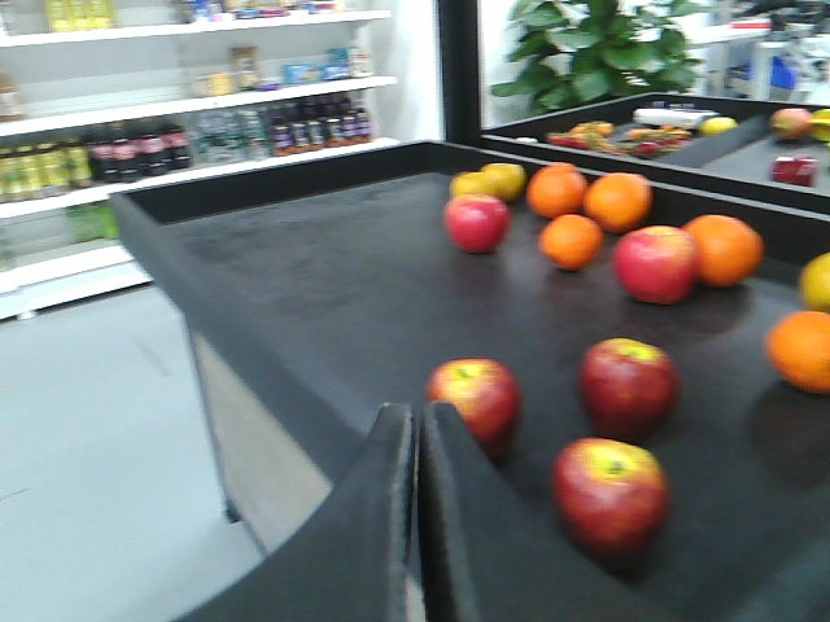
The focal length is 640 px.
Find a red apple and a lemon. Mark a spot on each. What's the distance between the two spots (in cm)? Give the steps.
Red apple: pixel (655, 258), depth ≈ 75.6 cm
Lemon: pixel (813, 281), depth ≈ 70.1 cm
Gap across the image ≈ 15.2 cm
Depth gap = 75.6 − 70.1 = 5.5 cm
Total distance = √(gap across the image² + depth gap²) = √(15.2² + 5.5²) = 16.2 cm
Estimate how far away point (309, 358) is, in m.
0.578
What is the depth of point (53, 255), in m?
2.692
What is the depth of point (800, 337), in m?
0.589
